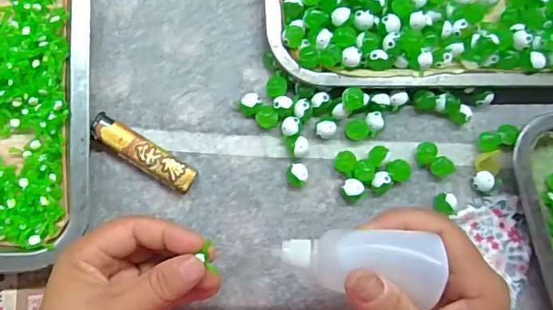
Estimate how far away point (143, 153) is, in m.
0.326
